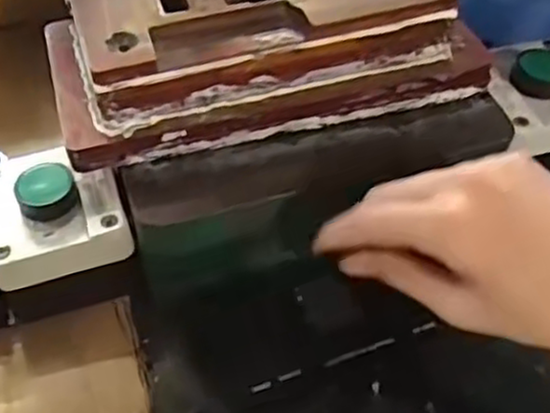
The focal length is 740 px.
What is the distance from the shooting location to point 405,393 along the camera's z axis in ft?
1.112

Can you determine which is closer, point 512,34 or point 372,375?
point 372,375

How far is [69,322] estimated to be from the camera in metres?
0.368

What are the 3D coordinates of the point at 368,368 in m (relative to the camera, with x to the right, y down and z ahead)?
(0.044, 0.076, 0.351)

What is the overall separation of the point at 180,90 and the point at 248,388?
5.63 inches

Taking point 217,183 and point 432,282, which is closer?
point 432,282

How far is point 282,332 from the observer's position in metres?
0.371

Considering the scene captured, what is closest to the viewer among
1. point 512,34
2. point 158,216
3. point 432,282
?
point 432,282

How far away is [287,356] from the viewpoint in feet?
1.181

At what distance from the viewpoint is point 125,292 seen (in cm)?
37.9

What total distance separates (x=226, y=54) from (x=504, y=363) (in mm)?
196

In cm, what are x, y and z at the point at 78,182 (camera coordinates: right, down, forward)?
(-9.7, -1.2, 36.0)

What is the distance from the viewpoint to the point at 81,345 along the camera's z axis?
1.181 feet

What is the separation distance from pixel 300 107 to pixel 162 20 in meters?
0.078

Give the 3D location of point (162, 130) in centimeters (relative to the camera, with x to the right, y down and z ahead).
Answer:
(-5.3, -3.6, 34.5)

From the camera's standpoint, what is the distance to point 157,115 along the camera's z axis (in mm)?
345

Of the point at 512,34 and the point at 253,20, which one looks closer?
the point at 253,20

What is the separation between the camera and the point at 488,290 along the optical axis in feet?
0.939

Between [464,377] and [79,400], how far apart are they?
0.589 ft

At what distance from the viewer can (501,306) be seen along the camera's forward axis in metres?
0.287

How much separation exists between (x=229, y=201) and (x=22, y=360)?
5.08 inches

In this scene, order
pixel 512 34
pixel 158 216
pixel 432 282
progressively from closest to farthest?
pixel 432 282
pixel 158 216
pixel 512 34

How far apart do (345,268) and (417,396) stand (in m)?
0.066
